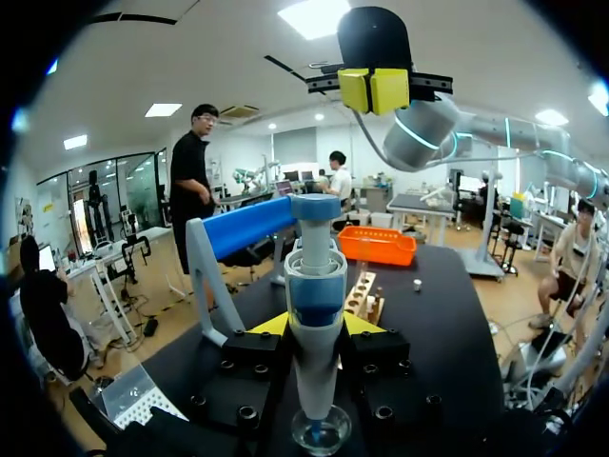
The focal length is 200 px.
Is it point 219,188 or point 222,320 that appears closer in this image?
point 222,320

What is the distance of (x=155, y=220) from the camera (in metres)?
4.517

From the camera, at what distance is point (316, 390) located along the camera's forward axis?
0.371 ft

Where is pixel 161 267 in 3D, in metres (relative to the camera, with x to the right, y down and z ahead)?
(-2.346, 0.458, 2.452)

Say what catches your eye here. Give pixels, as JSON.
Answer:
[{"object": "pipette", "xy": [314, 276]}]

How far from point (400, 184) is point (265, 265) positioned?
421.4 centimetres

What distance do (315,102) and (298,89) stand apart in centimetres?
84.3

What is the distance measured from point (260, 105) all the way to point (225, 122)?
116.3 cm

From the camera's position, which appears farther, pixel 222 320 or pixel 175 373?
pixel 222 320

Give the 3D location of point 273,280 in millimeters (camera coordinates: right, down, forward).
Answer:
(-124, 134, 613)

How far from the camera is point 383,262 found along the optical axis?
2.331 feet

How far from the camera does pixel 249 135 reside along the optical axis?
18.146ft

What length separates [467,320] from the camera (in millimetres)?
364

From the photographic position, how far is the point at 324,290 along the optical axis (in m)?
0.085

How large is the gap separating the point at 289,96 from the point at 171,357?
4.126 metres

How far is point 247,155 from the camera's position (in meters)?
5.631

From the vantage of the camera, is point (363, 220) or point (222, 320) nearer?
point (222, 320)

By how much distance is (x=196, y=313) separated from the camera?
152.8 centimetres
